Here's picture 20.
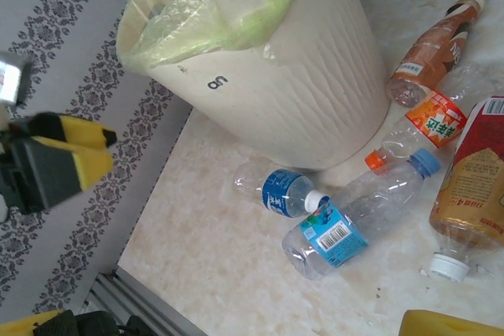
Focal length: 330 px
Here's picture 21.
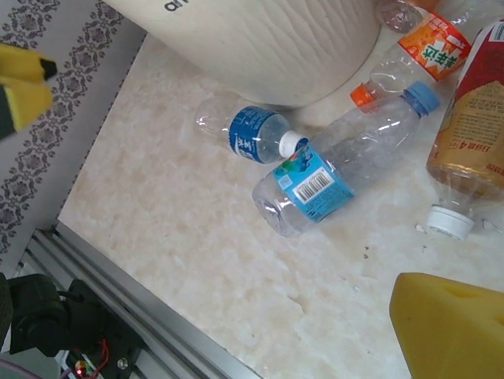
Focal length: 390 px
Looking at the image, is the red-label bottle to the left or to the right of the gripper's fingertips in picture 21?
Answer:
right
